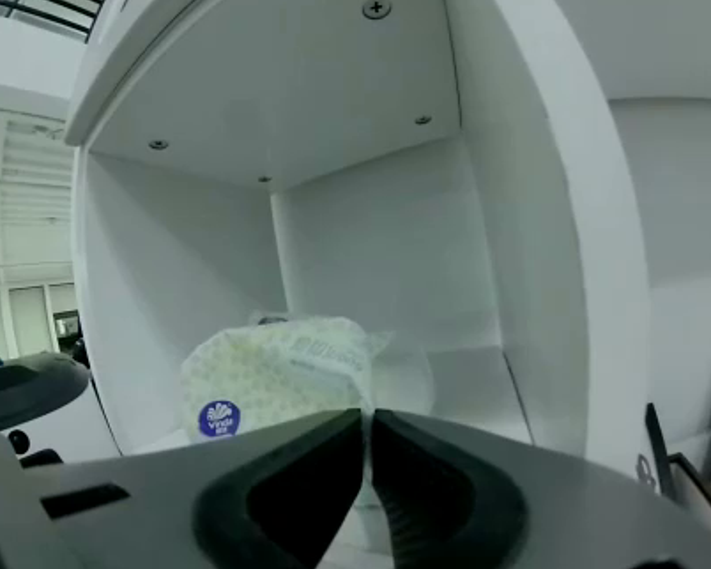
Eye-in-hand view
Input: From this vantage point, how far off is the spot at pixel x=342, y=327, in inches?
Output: around 4.9 inches
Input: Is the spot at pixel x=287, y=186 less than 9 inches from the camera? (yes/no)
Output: no
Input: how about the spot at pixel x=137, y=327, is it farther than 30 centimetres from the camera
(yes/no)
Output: no
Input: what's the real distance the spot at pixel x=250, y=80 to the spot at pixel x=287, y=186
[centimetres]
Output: around 19.2 centimetres
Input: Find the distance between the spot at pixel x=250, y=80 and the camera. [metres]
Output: around 0.140 metres
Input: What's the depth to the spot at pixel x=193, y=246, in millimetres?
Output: around 239 millimetres
